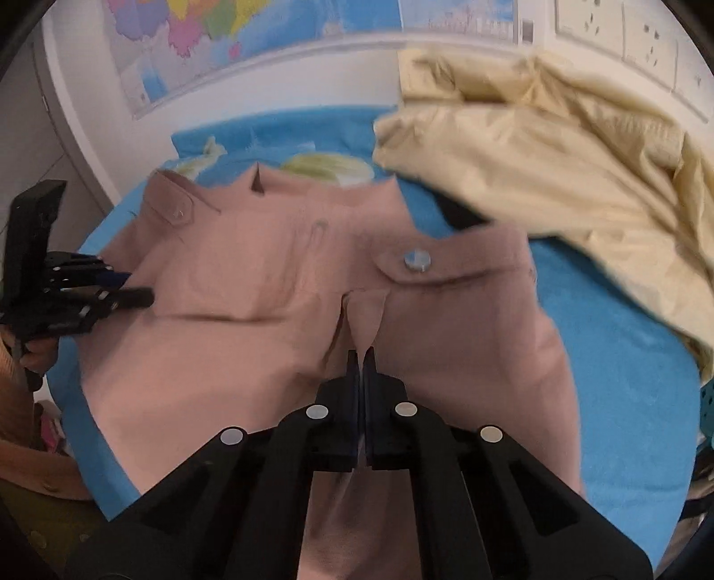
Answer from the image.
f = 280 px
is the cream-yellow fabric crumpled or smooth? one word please crumpled
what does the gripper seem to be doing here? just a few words handling or folding a pink garment
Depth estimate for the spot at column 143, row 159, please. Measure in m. 0.612
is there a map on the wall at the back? yes, a colourful one
